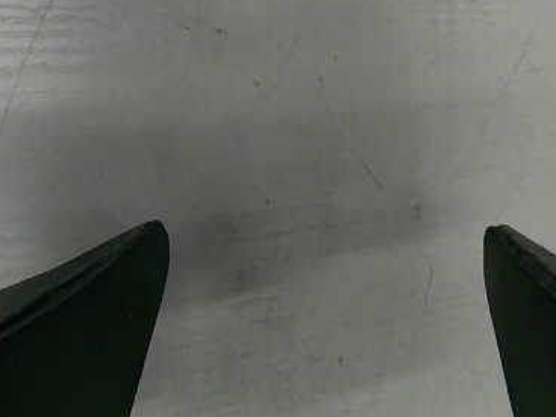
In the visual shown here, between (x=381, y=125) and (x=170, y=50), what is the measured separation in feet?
0.206

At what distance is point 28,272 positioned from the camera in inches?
6.37

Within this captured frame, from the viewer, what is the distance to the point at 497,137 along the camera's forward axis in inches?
7.20

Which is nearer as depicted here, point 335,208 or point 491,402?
point 335,208

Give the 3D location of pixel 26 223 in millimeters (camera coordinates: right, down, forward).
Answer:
(-63, 3, 158)

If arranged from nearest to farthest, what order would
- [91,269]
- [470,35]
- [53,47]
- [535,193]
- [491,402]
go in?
[91,269] → [53,47] → [470,35] → [535,193] → [491,402]

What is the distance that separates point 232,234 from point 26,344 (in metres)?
0.085

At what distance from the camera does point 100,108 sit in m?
0.154

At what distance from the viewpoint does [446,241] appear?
0.189m

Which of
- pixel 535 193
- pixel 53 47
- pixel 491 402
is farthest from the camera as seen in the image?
pixel 491 402

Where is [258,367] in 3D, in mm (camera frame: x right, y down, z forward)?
(-5, 48, 186)

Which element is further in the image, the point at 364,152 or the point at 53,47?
the point at 364,152

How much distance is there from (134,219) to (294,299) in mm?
53

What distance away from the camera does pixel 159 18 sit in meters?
0.151

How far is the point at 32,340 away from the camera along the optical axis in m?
0.093

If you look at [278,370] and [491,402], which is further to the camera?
[491,402]

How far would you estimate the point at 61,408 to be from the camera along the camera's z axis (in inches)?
4.02

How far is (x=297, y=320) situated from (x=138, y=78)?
0.085 meters

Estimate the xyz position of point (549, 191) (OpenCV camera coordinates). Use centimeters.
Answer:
(9.2, -0.5, 19.4)

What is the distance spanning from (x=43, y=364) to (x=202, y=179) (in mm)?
77

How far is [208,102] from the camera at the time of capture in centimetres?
15.9

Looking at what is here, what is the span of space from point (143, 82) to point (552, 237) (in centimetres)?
14.4

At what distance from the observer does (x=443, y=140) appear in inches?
7.03
